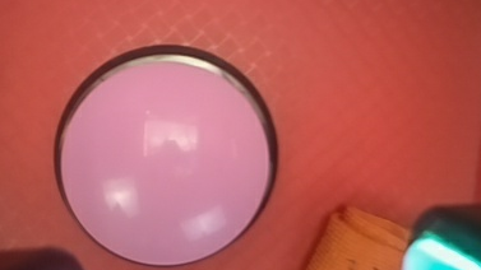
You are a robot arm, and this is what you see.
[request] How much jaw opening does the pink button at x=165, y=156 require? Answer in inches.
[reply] 3.0 inches
